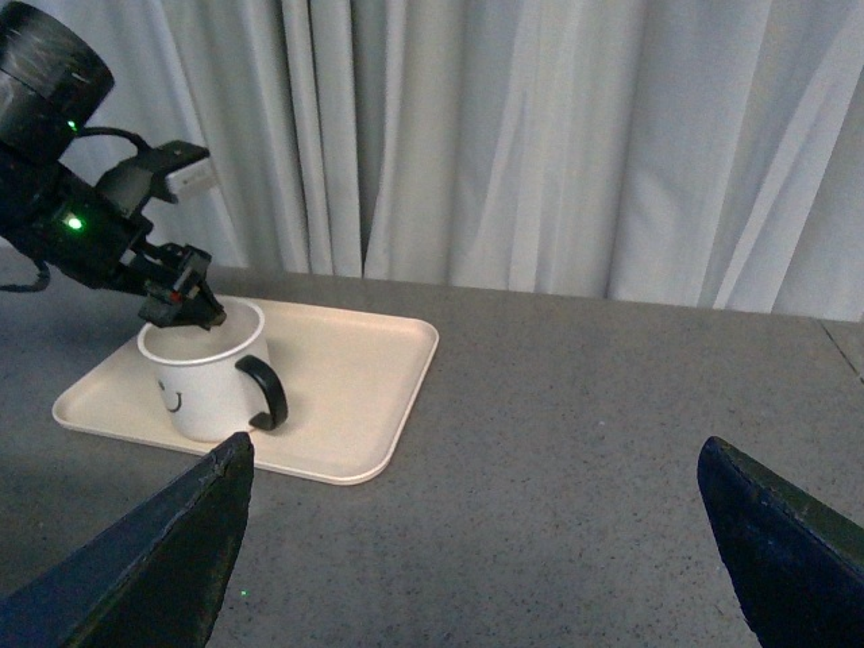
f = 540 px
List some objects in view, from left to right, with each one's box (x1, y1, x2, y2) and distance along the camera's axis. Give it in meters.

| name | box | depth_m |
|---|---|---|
| white curtain | [34, 0, 864, 320] | 0.503 |
| beige tray | [53, 300, 439, 485] | 0.510 |

